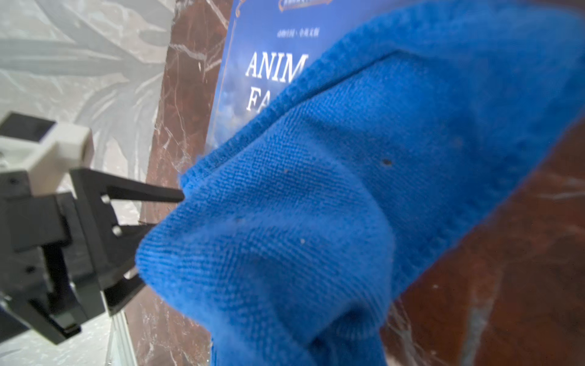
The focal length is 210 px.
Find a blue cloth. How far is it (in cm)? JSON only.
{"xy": [411, 127], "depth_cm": 7.0}
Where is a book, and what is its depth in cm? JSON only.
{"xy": [281, 33], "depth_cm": 11.7}
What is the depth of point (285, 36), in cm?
11.5
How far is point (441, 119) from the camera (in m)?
0.067
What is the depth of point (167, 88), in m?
0.279
